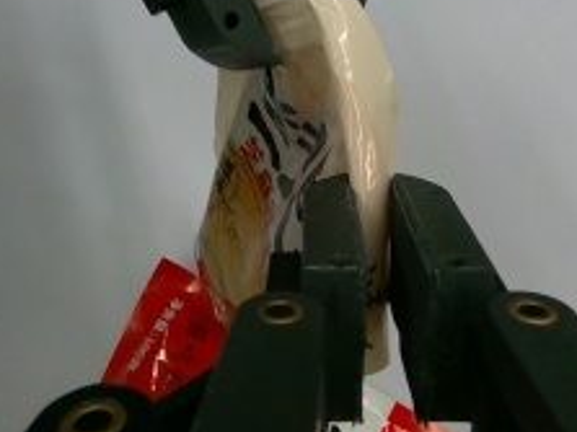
- the surface at (407, 146) distance from the surface at (438, 34): 0.098 m
- Distance (the surface at (544, 109), the surface at (213, 97)): 0.209 m
- depth of the surface at (213, 97): 0.326 m
- the surface at (340, 280) depth value: 0.073 m
- depth at the surface at (438, 34): 0.368 m
- the surface at (547, 107) depth (from camera): 0.349 m
